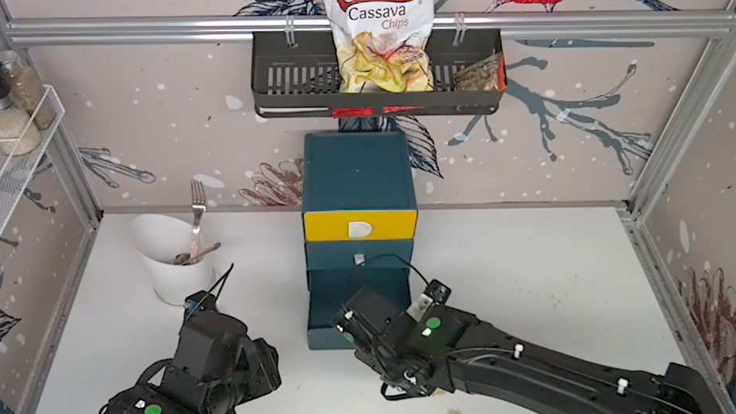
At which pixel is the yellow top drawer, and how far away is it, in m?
(363, 225), 0.937 m
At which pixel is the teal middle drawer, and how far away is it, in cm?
(389, 253), 100.7 cm
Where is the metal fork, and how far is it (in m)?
(198, 192), 1.043 m
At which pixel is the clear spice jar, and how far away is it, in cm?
(28, 92), 86.6 cm
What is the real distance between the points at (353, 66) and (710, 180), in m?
0.695
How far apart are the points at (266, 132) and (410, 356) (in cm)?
69.1
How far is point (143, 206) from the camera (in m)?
1.266
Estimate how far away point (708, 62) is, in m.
0.996
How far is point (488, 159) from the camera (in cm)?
120.6
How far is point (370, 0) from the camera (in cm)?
82.2
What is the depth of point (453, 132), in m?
1.160
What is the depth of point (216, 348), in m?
0.584
